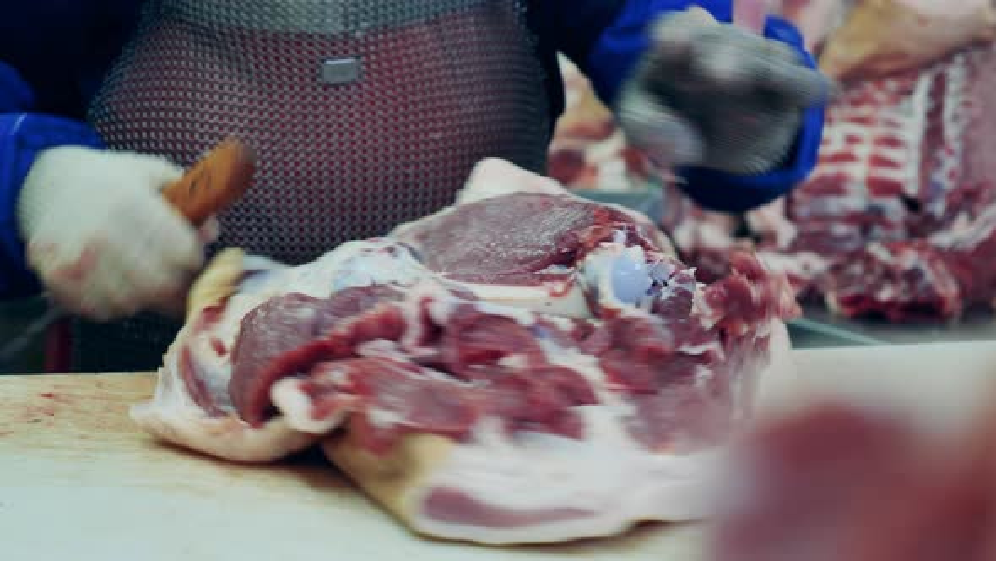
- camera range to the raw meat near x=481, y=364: 1.14 m.
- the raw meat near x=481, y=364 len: 0.42 m.
